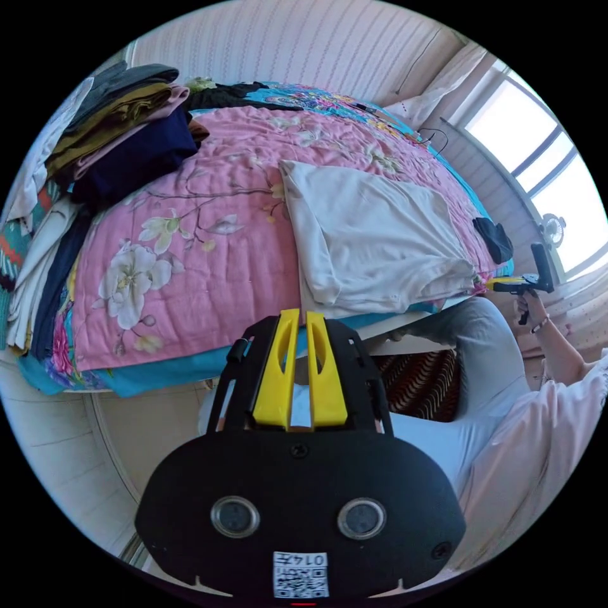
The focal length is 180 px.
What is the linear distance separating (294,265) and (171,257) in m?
0.197

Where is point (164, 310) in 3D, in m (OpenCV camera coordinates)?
(-0.206, 0.001, 0.207)

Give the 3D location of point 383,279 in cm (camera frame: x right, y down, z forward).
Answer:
(13.8, -5.5, 30.3)

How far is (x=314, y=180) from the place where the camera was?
12.91 inches

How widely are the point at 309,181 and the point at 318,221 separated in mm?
118

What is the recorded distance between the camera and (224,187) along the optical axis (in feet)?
0.895

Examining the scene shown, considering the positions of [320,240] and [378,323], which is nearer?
[320,240]

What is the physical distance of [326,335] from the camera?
9.8 centimetres

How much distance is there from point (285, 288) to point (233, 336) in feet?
0.346

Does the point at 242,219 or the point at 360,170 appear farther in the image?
the point at 360,170

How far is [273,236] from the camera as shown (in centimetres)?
27.8

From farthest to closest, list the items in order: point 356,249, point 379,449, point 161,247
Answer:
point 356,249 → point 161,247 → point 379,449

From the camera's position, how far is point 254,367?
0.255 feet

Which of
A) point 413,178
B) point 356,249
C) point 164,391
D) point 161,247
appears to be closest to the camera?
point 161,247

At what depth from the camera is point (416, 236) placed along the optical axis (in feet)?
1.185

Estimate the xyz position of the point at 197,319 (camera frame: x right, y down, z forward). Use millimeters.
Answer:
(-157, 13, 224)

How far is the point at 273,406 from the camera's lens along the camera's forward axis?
6.4 cm

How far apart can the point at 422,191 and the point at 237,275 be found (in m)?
0.604

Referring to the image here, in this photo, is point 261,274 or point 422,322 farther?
point 422,322

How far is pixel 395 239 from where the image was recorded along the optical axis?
0.333 m

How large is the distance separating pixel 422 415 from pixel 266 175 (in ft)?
2.230

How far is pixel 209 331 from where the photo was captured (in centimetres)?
23.0

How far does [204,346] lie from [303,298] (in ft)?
0.535
